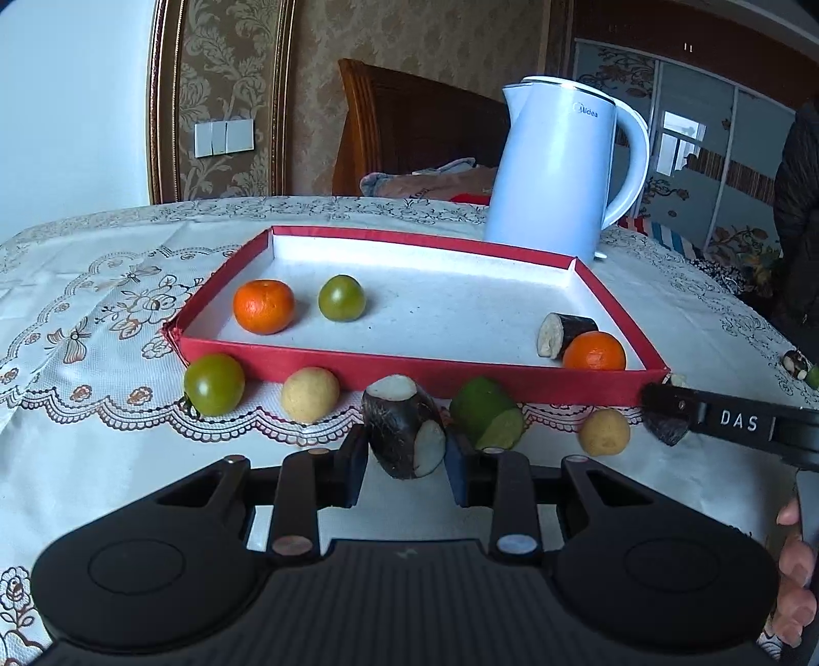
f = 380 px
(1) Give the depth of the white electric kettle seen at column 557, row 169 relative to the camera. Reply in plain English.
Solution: Estimated at 370 mm.
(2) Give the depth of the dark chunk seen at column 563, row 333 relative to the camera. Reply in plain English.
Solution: Estimated at 237 mm.
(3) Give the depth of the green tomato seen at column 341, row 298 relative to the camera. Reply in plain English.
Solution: Estimated at 262 mm.
